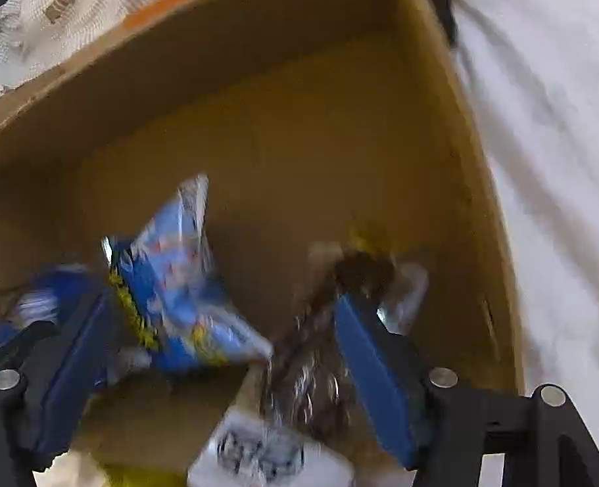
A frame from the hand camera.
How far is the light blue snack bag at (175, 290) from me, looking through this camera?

I'd say 20.7 cm.

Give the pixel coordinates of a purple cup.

I can't tell, because I don't see any purple cup.

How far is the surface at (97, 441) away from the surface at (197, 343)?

Roughly 8.8 cm.

